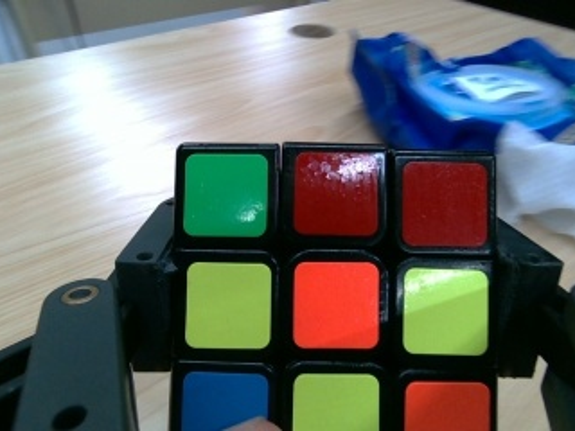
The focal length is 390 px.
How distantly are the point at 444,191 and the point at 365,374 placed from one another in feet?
0.121

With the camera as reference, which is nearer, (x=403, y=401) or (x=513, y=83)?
(x=403, y=401)

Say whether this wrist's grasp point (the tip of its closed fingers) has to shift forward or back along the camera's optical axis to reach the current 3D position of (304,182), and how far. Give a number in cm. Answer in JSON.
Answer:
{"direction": "back", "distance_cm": 4.0}

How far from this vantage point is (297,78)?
0.333 meters

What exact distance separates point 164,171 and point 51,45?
4.512 feet

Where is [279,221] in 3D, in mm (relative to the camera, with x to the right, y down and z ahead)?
(-2, 1, 73)

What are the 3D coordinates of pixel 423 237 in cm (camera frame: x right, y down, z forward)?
(2.5, 0.4, 7.2)

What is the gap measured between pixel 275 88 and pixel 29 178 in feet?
0.620

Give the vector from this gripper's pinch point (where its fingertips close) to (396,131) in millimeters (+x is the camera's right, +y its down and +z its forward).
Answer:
(54, -53, 108)

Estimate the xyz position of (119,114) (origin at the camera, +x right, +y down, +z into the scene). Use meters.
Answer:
(-0.123, -0.074, 0.279)

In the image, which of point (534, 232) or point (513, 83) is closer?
point (534, 232)

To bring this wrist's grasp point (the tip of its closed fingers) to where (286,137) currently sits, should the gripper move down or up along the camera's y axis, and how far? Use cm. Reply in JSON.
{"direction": "up", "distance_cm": 5.9}

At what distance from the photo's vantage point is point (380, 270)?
0.235 feet

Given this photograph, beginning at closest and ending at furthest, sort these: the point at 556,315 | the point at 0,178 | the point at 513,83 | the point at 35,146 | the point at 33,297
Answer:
the point at 556,315
the point at 33,297
the point at 0,178
the point at 35,146
the point at 513,83

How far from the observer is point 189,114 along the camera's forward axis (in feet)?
0.926

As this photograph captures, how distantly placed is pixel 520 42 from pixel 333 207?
348mm

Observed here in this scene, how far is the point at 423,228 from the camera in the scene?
7.2cm

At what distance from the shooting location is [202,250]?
73 millimetres

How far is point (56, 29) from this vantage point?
4.094ft

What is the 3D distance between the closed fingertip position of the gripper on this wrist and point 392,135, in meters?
0.136

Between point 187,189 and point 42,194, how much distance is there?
0.180m

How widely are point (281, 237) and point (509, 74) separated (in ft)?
0.931

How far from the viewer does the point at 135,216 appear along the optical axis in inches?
7.90

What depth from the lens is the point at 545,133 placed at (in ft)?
0.754

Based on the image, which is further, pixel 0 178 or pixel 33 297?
pixel 0 178

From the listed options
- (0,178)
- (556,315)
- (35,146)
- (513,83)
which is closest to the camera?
(556,315)

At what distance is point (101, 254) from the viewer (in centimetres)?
18.1
